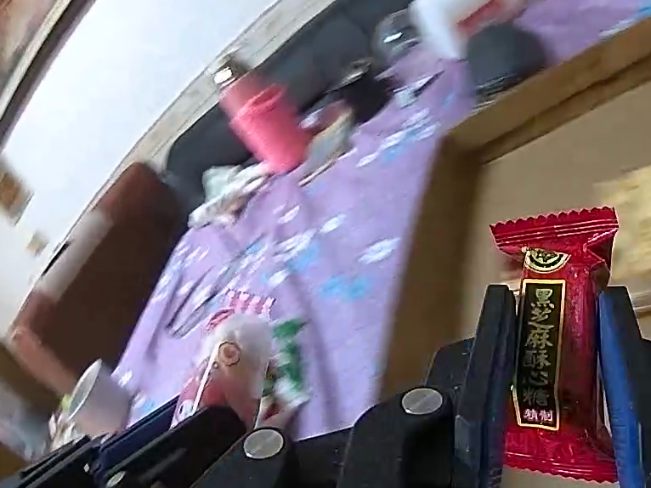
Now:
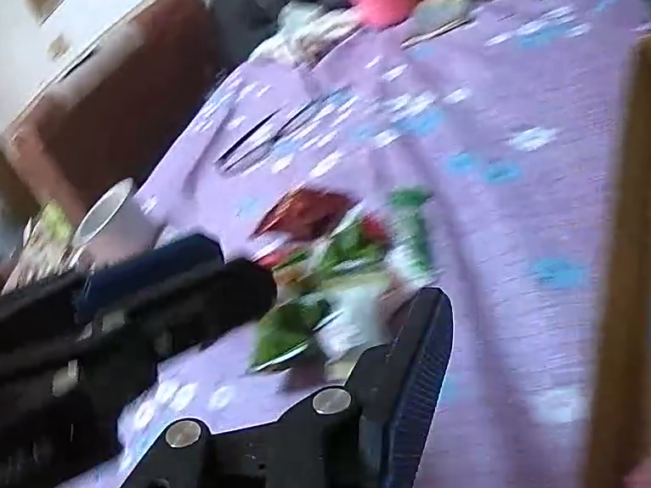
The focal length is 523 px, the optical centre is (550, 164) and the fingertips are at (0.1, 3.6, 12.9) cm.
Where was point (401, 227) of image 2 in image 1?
[281, 357]
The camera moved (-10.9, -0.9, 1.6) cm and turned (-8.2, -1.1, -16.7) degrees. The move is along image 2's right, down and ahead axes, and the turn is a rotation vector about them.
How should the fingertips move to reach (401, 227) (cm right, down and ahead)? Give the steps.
In image 1: (281, 357)
Lens distortion: too large to triangulate
Estimated depth ≈ 30.0 cm
Right of the camera ≈ -8.8 cm
Down from the camera ≈ 3.7 cm
From the fingertips = (right, down, depth) − fingertips = (-8.8, 3.7, 30.0) − (0.1, 3.6, 12.9) = (-8.9, 0.1, 17.1) cm
Between the fingers? no
